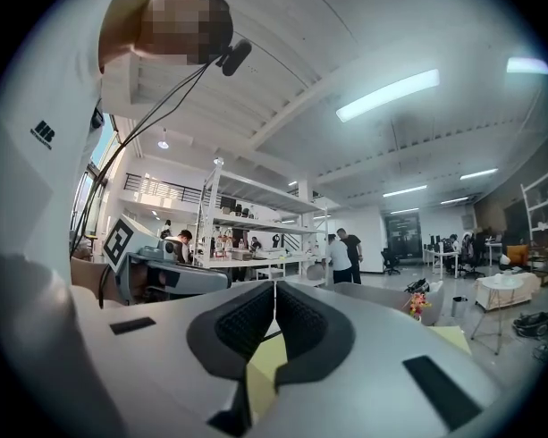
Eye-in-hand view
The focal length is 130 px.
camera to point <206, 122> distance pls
1.75 m

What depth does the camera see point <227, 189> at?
1.69 m

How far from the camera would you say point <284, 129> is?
1.93 m

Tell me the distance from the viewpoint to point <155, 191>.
5.68 m

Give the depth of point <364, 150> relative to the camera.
2.17 m

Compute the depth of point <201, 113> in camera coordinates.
1.58 m

